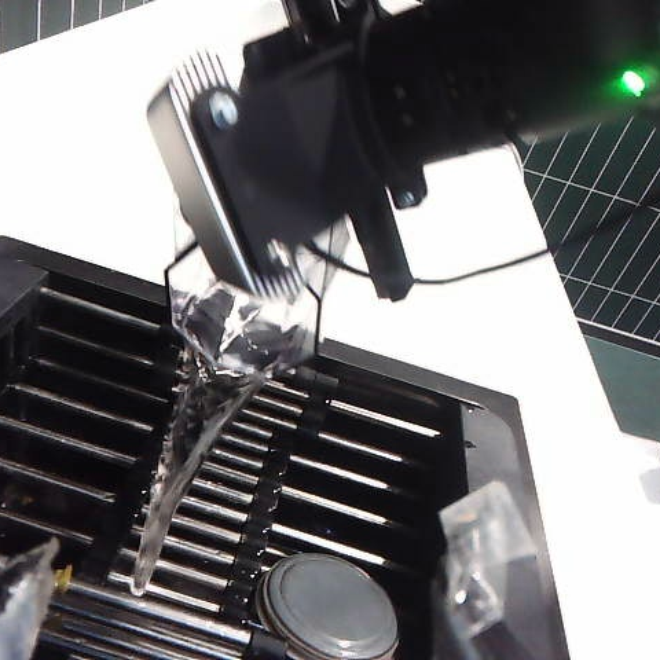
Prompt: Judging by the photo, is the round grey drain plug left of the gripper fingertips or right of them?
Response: right

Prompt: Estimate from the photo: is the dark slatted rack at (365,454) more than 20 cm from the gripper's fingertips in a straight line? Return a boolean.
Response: True

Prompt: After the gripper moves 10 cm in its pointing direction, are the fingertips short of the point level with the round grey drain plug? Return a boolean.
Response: True

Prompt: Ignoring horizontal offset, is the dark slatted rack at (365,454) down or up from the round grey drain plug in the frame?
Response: up

